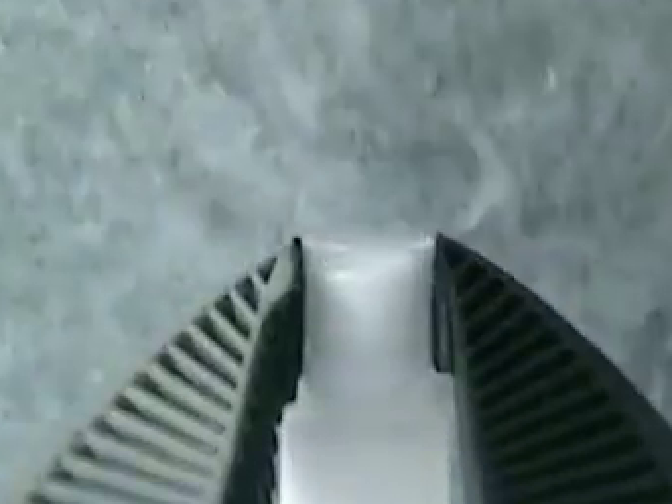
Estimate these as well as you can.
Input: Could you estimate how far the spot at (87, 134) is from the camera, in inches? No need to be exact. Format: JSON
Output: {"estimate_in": 7}
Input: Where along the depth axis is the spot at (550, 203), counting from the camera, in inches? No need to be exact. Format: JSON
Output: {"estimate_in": 6}
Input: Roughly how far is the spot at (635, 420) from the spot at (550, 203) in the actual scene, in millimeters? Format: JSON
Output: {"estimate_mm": 74}
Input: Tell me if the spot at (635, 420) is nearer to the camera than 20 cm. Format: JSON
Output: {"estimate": true}
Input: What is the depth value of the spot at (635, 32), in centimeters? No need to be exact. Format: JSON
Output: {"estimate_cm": 16}
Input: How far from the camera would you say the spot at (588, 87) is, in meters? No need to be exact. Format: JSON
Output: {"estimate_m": 0.16}
